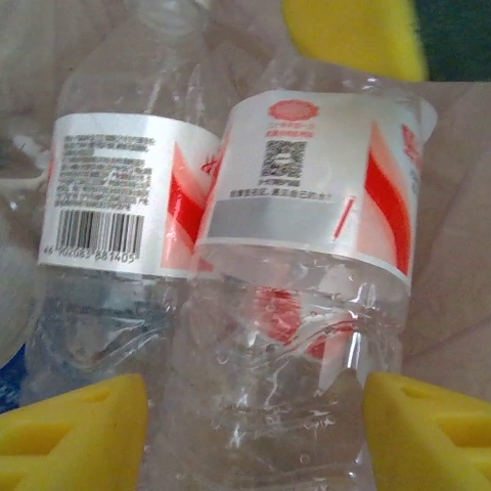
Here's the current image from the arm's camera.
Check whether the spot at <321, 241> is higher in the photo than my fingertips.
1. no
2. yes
2

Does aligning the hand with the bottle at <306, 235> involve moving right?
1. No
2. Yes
2

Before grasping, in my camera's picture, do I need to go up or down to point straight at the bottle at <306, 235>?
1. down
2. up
2

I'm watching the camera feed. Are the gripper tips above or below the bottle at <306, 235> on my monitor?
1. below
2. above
1

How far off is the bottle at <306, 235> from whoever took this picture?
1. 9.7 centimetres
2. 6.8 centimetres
1

